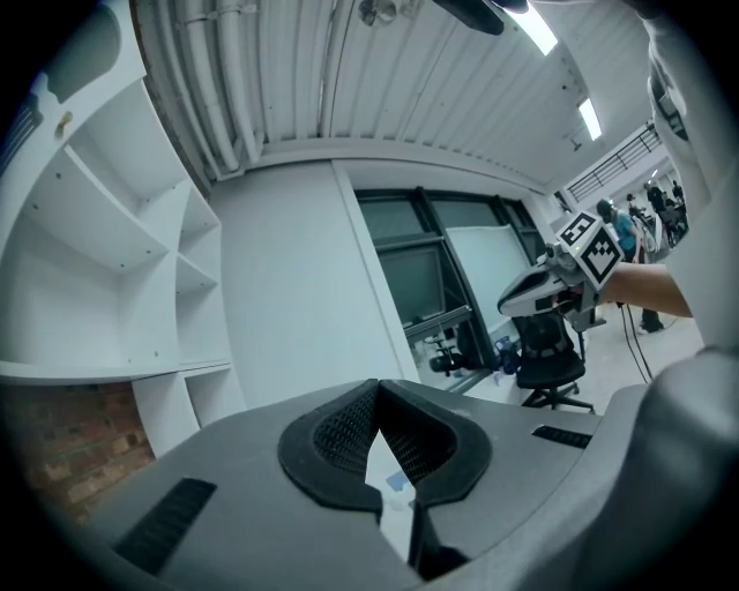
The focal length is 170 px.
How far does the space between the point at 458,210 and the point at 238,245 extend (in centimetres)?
239.9

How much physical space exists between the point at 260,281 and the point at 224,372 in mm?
546

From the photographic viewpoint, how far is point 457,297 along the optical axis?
5.380 ft

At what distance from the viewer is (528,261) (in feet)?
6.918

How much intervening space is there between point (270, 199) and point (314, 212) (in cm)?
34.5

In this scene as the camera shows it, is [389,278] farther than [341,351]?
Yes

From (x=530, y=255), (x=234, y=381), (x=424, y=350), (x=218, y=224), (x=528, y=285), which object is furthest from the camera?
(x=530, y=255)

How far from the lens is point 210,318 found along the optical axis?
20.71 inches

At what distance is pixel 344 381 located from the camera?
0.882 meters

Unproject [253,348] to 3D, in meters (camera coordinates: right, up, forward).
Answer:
(-0.625, -0.276, 0.795)

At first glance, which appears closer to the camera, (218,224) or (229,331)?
(218,224)

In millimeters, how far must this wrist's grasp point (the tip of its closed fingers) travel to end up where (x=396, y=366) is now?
955

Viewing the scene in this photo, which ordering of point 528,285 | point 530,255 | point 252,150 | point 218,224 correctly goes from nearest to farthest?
1. point 528,285
2. point 218,224
3. point 252,150
4. point 530,255

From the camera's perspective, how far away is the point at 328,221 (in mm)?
1111

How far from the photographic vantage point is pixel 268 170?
1093mm

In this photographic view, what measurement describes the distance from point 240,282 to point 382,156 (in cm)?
153.2

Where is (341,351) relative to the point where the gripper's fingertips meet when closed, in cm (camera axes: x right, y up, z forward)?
(-17.8, -25.2, 81.1)

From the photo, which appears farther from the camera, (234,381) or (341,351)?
(341,351)

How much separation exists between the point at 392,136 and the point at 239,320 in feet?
6.481

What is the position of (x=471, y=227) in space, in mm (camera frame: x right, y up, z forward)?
(1234, 844, 1921)

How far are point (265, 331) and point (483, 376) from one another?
1.917m

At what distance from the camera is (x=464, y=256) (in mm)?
1751

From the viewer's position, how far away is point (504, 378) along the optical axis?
4.078ft

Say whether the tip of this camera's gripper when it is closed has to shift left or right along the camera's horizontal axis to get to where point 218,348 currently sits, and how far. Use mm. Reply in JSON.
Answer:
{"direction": "left", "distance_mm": 578}

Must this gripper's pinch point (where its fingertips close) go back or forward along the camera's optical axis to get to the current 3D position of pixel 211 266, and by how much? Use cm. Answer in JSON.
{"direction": "forward", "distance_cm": 46.0}

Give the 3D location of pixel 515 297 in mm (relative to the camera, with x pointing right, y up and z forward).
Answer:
(221, -2, 226)

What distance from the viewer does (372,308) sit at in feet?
3.399
